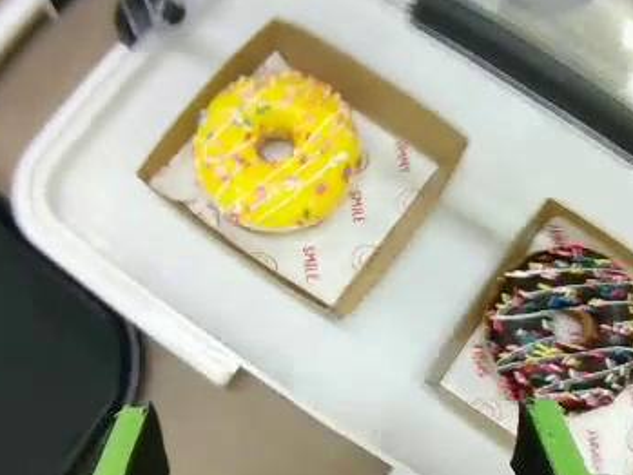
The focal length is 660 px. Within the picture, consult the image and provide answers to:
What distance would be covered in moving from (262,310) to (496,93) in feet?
0.666

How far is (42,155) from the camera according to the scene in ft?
1.214

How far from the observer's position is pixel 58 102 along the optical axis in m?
0.406

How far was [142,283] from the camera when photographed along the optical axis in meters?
0.369

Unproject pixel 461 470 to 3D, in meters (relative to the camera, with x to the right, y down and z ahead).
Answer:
(0.078, 0.130, 0.342)

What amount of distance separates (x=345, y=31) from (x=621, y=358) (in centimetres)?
26.6

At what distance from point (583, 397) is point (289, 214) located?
18.5 centimetres

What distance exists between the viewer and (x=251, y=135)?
36.0 cm

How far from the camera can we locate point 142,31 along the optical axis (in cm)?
37.6

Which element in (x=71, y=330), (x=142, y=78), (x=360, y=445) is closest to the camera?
(x=360, y=445)

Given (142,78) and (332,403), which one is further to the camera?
(142,78)

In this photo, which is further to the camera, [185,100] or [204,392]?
[185,100]

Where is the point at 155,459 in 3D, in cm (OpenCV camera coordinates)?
(-3.5, 4.7, 13.2)

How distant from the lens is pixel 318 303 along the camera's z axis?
1.130 feet

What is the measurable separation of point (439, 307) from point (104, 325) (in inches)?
7.66

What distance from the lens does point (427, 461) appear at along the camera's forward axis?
1.127ft

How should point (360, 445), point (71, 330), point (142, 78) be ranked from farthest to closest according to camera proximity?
1. point (142, 78)
2. point (71, 330)
3. point (360, 445)

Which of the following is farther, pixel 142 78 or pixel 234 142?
pixel 142 78

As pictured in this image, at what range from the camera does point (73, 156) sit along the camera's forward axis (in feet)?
1.255

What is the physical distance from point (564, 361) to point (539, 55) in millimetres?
189

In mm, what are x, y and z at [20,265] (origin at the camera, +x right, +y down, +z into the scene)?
(-183, 18, 378)

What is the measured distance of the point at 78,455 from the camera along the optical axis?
34.8cm
